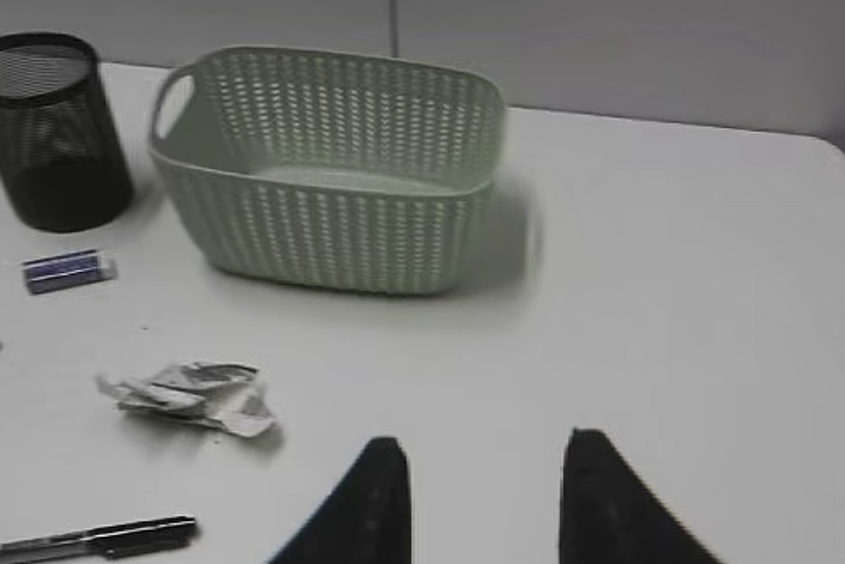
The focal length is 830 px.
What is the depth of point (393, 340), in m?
0.50
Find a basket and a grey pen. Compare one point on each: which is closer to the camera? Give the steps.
Basket: pixel (333, 170), depth ~ 61.2 cm
Grey pen: pixel (156, 535), depth ~ 39.7 cm
Compare the depths: 39.7 < 61.2
Closer: grey pen
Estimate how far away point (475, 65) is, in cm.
68.7
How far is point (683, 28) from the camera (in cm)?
64.7
